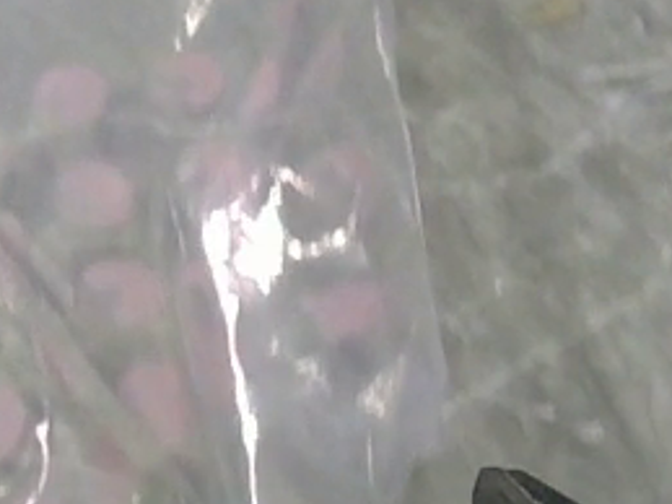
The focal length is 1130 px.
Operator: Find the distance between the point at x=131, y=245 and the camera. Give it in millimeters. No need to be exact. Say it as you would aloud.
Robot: Three hundred seventy millimetres
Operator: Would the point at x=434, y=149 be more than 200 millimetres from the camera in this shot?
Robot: Yes
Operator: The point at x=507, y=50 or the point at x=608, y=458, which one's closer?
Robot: The point at x=608, y=458
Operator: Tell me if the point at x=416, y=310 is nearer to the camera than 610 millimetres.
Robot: Yes
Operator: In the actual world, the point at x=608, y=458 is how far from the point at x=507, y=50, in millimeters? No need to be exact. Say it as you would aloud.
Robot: One hundred twenty-seven millimetres
